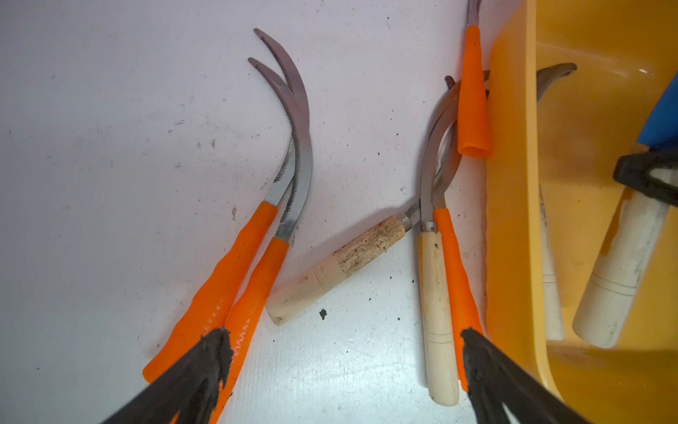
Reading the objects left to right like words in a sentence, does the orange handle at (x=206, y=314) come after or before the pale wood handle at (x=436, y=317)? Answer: before
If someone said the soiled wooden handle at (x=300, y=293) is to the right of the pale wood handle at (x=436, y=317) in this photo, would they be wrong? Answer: yes
